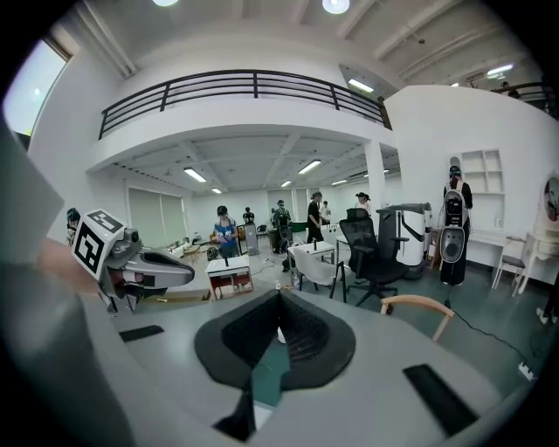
how far behind point [206, 264], depth-wise, is point [245, 247]? Answer in a sentence. -> It's 4.4 feet farther away.
Estimate the camera's range to point [169, 197]. Tell me briefly. -> About 13.6 feet.
Depth estimate for point [229, 188], please. Answer in a sentence. -> Its depth is about 16.3 feet.
Guess how far point [214, 197] is from the lens. Tell me briefly. -> About 16.5 feet from the camera.
Please tell me whether point [383, 142] or point [190, 235] is farther from the camera. Tell me briefly. -> Point [190, 235].
How far does point [229, 188] sit from point [214, 197]? Answer in a sentence. -> It comes to 2.5 feet.
